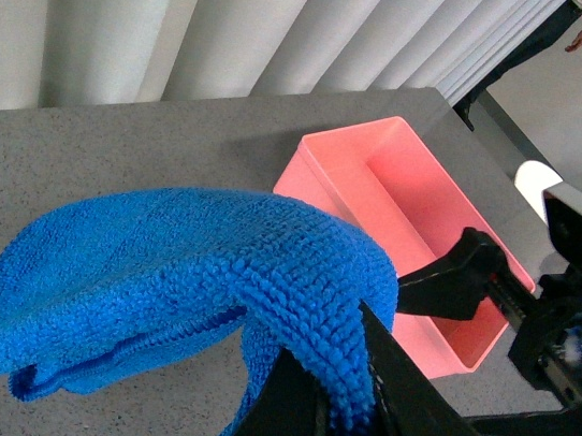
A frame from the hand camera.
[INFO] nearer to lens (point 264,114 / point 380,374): point 380,374
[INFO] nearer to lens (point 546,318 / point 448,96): point 546,318
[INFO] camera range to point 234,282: 7.9 centimetres
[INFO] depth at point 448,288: 24.9 centimetres
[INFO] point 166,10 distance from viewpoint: 43.9 centimetres
